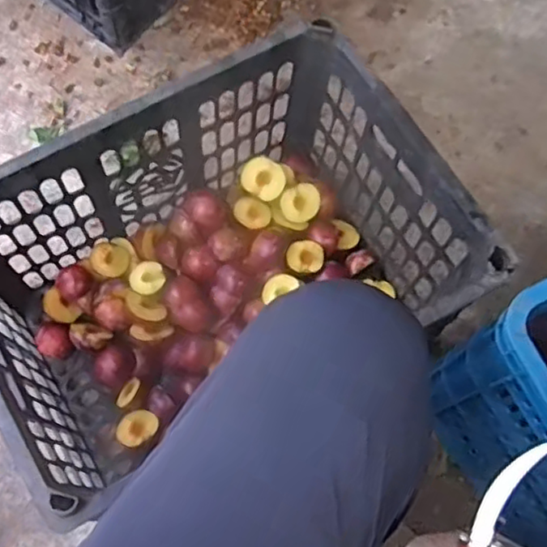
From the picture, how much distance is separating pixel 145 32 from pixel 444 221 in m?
0.608

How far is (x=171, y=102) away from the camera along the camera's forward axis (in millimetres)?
671

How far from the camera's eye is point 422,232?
0.721 m

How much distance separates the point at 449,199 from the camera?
0.653m

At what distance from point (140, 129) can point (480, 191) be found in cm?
52.2

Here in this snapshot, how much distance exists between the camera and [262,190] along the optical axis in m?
0.828

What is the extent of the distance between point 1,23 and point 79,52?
0.150 m

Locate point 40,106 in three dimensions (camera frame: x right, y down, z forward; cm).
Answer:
(-36.1, -25.8, 95.5)

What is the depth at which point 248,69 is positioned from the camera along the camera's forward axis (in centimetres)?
70.0

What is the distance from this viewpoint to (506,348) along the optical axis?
0.594m

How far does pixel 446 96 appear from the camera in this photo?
3.352 ft

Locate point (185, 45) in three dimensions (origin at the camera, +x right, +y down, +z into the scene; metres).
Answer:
(-0.144, -0.364, 1.020)

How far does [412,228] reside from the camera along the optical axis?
0.736m

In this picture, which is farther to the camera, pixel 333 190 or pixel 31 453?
pixel 333 190

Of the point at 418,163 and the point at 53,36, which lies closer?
the point at 418,163

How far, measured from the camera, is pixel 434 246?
70.8 centimetres

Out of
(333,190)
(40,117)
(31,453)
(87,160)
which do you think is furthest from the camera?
(40,117)

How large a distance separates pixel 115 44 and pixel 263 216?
40.8cm

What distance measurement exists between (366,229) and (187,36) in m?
0.457

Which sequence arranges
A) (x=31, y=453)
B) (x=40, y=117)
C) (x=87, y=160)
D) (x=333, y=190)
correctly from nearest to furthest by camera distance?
(x=31, y=453) → (x=87, y=160) → (x=333, y=190) → (x=40, y=117)

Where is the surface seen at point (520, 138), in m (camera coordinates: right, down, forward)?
(0.367, -0.200, 1.004)

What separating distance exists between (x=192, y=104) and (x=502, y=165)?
51.6 centimetres
